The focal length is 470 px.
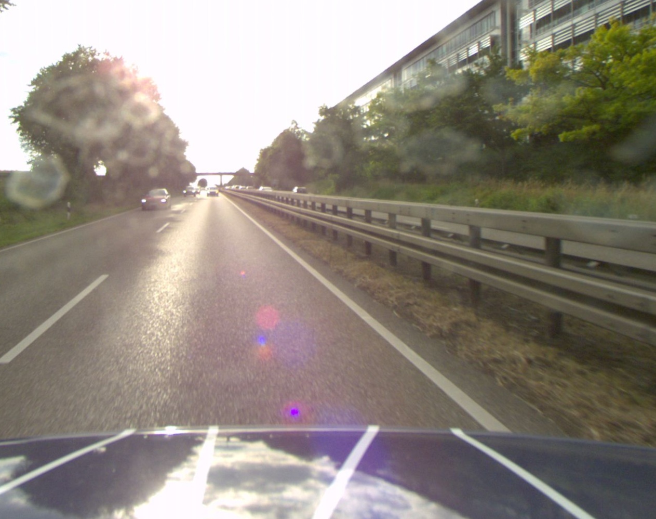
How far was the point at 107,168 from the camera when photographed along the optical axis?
148 ft

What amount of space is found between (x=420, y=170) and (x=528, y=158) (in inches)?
814

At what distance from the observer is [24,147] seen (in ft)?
80.7

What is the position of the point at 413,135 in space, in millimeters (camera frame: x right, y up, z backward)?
(7823, 12424, -49181)

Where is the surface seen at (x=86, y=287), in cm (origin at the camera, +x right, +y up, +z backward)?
(-405, -51, -733)

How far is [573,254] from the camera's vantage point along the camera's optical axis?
14.6 feet

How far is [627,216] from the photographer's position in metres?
21.3

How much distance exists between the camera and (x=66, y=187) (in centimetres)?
2753

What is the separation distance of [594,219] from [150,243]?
59.8ft

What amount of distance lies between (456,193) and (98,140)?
28.1m

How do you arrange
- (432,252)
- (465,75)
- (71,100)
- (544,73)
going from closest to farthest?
1. (432,252)
2. (71,100)
3. (544,73)
4. (465,75)

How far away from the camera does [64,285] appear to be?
7466 mm

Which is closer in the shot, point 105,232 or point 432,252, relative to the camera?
point 432,252

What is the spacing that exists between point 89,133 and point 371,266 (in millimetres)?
32890

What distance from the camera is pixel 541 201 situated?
25.8 meters

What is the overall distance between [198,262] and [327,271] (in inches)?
112

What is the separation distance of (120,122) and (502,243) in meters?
34.4

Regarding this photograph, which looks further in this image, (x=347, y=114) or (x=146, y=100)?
(x=347, y=114)

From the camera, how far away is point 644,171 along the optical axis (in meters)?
28.8

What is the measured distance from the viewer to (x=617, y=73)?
29.5 meters

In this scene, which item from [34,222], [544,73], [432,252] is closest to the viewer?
[432,252]

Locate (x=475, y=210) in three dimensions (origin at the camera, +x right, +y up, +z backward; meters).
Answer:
(8.20, 3.07, -31.01)

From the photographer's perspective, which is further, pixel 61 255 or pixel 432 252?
pixel 61 255
